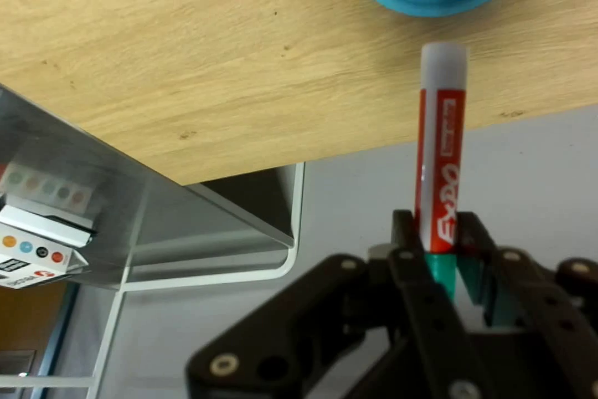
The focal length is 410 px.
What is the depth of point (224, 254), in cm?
95.5
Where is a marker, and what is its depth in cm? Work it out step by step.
Position in the image: (442, 95)
Edge pixels: (417, 168), (459, 170)
Apparent size = sqrt((459 - 417)**2 + (170 - 168)**2) = 42 px
True size ~ 1.6 cm
Distance from the camera = focal length * true size / apparent size = 410 * 1.6 / 42 = 15.6 cm
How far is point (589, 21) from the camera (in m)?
0.330
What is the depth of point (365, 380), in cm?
8.2
